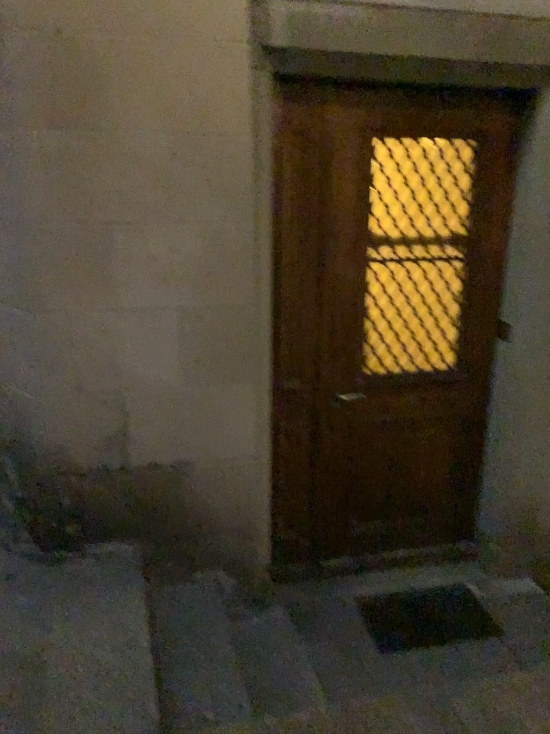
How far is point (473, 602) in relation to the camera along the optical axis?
293cm

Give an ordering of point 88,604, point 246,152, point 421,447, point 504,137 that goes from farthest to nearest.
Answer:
1. point 421,447
2. point 504,137
3. point 246,152
4. point 88,604

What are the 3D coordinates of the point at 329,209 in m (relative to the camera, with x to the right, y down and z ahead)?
(0.23, -0.63, 2.57)

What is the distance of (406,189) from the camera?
8.82 feet

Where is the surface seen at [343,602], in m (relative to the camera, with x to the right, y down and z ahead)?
(0.34, 1.16, 2.92)

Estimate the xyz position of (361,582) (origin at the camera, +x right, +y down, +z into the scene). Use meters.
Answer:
(0.43, 1.10, 3.01)

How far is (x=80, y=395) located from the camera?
222 cm

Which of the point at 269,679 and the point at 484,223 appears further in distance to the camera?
the point at 484,223

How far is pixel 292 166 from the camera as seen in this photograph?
2.48 meters

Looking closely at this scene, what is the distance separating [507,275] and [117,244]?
1728 mm

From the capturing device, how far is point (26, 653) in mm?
1781

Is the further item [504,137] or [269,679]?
[504,137]

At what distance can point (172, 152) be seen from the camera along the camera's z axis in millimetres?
2131

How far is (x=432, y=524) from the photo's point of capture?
3086 millimetres

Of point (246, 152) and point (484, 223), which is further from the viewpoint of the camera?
point (484, 223)

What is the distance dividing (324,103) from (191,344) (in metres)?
1.11

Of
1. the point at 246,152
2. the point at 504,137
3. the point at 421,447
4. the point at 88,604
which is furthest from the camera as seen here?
the point at 421,447

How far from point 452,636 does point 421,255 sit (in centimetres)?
172

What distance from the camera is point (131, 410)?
2268mm

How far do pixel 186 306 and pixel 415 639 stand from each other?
1.78 m

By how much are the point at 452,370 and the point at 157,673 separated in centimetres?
182

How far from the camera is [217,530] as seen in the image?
243 centimetres

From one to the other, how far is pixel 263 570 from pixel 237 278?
126 centimetres
